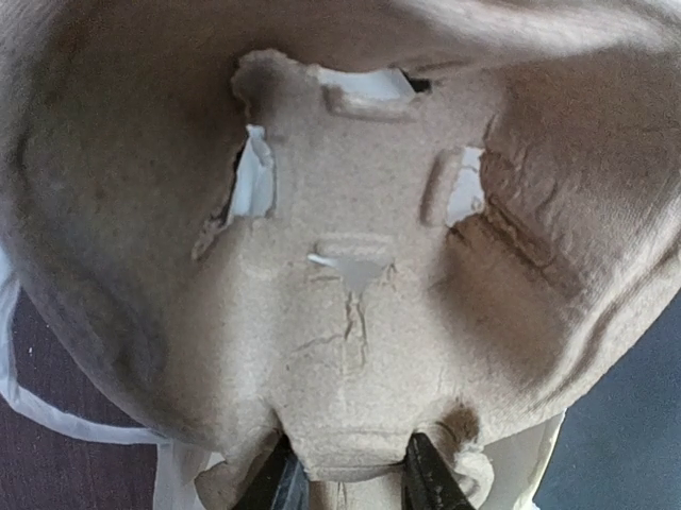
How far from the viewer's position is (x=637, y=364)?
0.334 metres

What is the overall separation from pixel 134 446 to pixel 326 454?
1.318 ft

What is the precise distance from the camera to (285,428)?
2.85 inches

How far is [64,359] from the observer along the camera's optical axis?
355 millimetres

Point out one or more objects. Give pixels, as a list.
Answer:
- pulp cup carrier (351, 267)

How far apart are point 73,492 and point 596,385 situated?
688 mm

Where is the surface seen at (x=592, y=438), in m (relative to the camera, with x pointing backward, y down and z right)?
(-0.321, 0.203, 0.286)

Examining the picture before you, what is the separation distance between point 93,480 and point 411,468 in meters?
0.487

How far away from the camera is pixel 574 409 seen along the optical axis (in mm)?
330

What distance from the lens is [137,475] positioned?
1.078ft

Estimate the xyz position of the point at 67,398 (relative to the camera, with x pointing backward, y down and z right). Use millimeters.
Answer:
(-346, 175, -369)

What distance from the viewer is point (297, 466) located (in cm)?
7.8

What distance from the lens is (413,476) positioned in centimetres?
7.4

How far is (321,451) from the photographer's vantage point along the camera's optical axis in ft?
0.238
